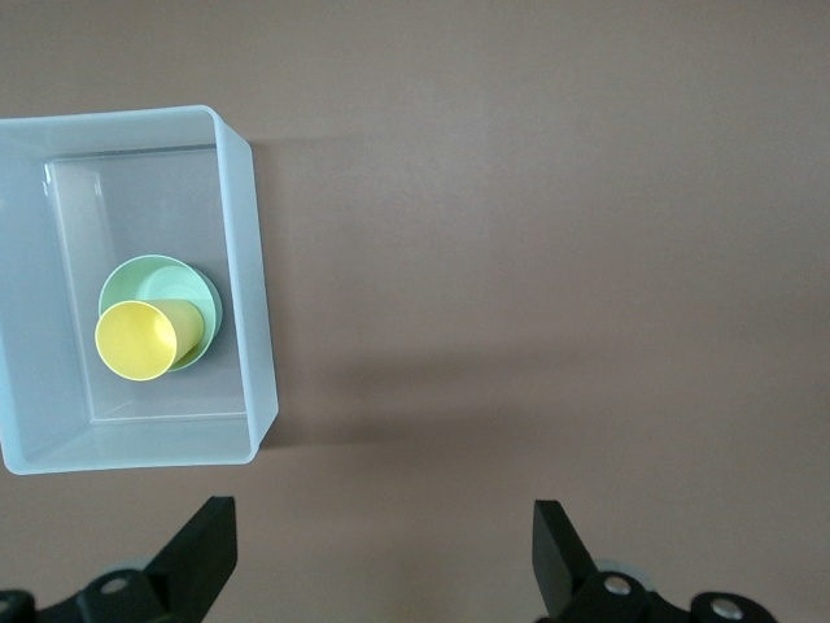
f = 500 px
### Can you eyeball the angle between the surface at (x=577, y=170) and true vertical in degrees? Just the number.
90

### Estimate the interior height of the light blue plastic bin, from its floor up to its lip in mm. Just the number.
98

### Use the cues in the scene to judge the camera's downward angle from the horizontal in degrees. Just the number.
82

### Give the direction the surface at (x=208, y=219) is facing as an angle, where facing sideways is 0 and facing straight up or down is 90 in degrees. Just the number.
89

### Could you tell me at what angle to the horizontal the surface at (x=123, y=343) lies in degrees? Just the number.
33

